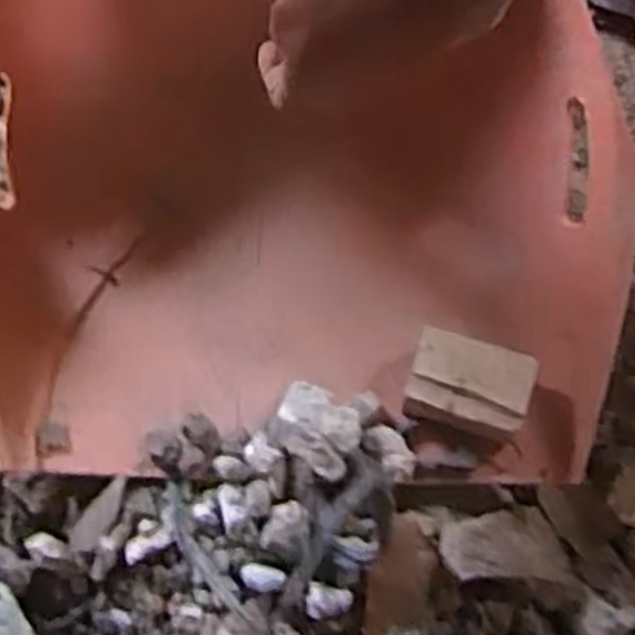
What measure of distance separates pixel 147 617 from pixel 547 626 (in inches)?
9.72

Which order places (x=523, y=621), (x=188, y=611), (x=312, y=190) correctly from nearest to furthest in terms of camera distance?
(x=188, y=611)
(x=523, y=621)
(x=312, y=190)

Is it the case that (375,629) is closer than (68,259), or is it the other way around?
(375,629)

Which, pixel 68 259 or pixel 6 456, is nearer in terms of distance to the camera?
pixel 6 456

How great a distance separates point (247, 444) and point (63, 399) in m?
0.117

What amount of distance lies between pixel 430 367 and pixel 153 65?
303 millimetres

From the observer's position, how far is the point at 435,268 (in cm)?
65.7

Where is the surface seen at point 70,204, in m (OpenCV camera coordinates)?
(-0.168, -0.077, 0.624)

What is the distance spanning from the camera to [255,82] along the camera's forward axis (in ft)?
2.301

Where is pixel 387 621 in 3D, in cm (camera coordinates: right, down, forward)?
(4.0, 17.5, 55.7)

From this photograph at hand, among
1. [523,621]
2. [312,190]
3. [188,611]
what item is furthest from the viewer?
[312,190]

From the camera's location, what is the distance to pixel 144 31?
671 millimetres

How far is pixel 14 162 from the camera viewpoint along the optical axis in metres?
0.601

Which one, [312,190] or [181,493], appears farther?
[312,190]

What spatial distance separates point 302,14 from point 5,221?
10.45 inches

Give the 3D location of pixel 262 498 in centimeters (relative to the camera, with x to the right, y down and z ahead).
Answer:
(-3.3, 10.8, 57.2)

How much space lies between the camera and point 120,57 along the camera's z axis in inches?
26.05

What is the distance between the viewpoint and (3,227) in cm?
58.6

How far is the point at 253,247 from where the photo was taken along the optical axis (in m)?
0.668

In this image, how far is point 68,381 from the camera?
58.9 cm

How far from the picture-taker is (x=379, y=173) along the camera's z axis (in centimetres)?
69.3

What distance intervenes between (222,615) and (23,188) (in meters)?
0.294

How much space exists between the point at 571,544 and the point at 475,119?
0.987ft
